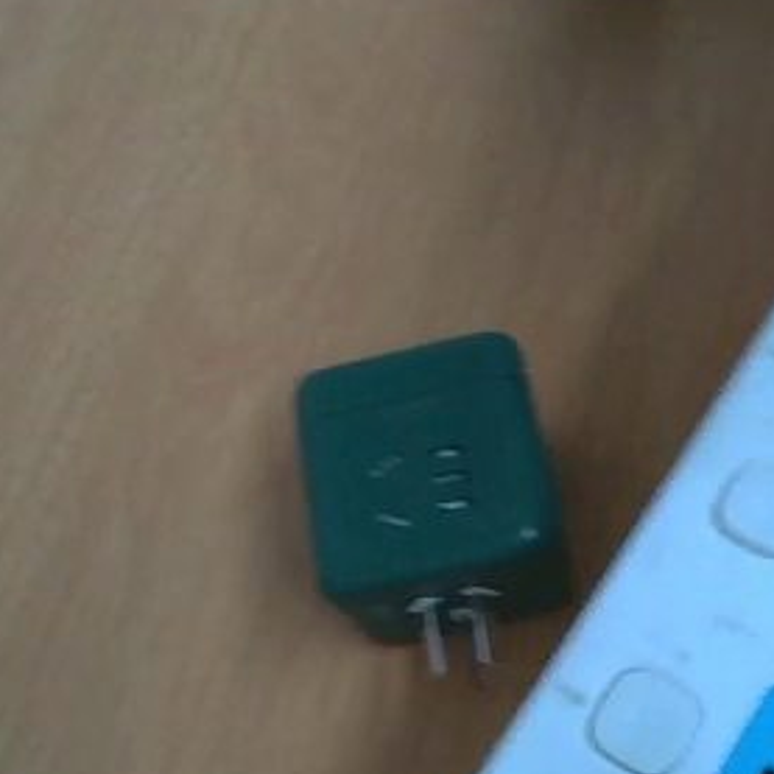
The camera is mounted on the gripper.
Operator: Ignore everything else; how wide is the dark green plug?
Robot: 2.2 inches
